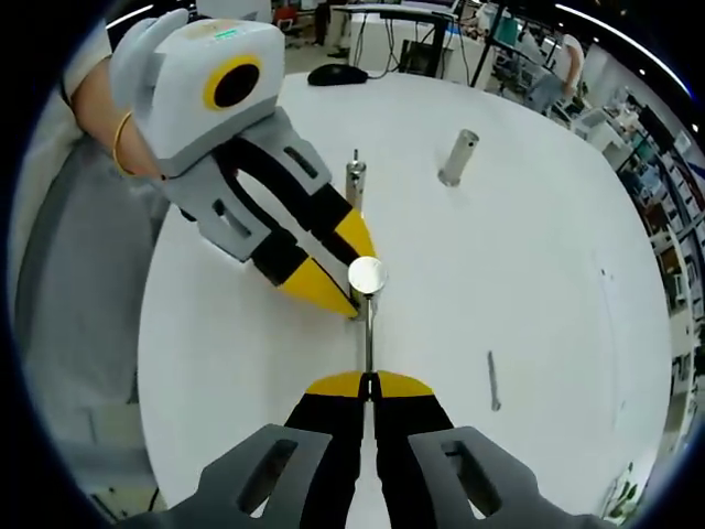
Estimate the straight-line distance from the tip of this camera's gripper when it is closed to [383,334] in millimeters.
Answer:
44

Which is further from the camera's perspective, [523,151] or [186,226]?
[523,151]

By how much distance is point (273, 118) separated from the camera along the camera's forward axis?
111mm

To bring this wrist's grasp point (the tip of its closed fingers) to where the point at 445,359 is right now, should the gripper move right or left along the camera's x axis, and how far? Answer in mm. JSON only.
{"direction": "right", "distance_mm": 58}

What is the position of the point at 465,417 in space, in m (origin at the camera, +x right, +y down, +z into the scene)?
(0.079, 0.114, 0.142)

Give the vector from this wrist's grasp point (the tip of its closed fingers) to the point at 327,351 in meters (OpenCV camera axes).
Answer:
(-0.030, -0.004, 0.033)

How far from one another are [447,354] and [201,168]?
7.90 inches

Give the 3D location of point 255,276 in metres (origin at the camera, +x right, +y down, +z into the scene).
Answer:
(-0.088, 0.005, 0.176)

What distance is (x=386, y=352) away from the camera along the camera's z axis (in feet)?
0.526

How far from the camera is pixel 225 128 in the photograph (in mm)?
83

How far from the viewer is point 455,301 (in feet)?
0.587

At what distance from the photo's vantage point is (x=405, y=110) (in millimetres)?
293

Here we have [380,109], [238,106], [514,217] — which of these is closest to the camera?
[238,106]

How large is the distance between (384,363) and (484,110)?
473 millimetres

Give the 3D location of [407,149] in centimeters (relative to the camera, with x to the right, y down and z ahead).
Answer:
(5.2, -14.3, 25.0)

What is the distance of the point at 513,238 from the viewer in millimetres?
210

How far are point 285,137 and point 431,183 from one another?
0.164 metres

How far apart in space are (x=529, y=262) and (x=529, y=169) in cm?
18.4

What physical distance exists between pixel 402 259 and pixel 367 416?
4.94 inches

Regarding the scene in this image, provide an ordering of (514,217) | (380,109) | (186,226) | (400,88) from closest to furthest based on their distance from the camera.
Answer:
(186,226)
(514,217)
(380,109)
(400,88)

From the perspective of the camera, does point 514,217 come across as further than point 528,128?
No

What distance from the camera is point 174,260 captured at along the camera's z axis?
17.4cm

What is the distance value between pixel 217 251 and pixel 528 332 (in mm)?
294

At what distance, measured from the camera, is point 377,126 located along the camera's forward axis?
267 mm

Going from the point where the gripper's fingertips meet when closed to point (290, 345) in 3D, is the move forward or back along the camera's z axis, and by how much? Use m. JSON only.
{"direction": "forward", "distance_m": 0.032}

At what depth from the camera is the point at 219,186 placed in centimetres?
9.6

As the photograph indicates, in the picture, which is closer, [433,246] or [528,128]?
[433,246]
